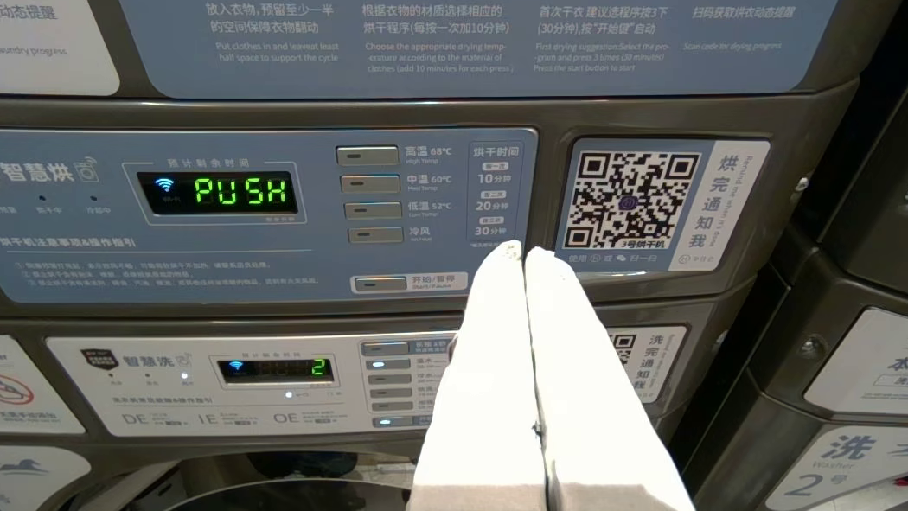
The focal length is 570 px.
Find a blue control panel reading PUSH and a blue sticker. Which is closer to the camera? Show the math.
Blue control panel reading PUSH: pixel (295, 215), depth ≈ 27.7 cm
Blue sticker: pixel (280, 42), depth ≈ 22.1 cm
Compare the depths: 22.1 < 27.7
Closer: blue sticker
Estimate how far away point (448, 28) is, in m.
0.22
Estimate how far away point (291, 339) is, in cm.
33.8
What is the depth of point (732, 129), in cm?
27.1
